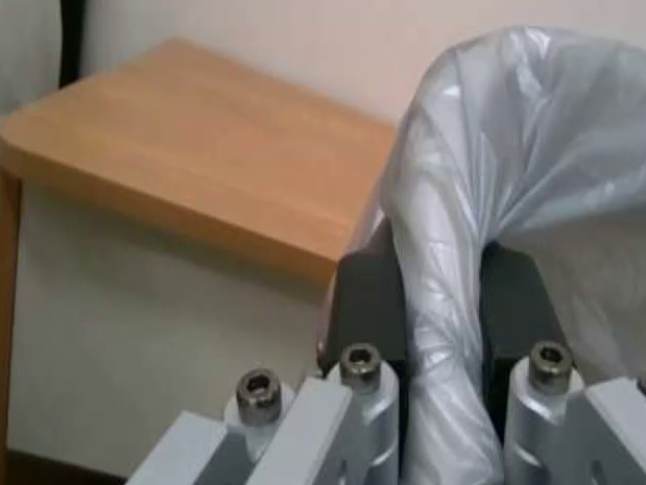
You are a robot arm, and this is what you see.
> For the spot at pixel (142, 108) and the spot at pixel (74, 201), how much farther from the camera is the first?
0.082m
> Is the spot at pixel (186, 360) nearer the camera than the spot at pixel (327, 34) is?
yep
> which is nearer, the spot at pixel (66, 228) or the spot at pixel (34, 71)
the spot at pixel (66, 228)
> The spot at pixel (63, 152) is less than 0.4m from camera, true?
yep
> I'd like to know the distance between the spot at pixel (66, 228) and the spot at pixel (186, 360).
0.086m
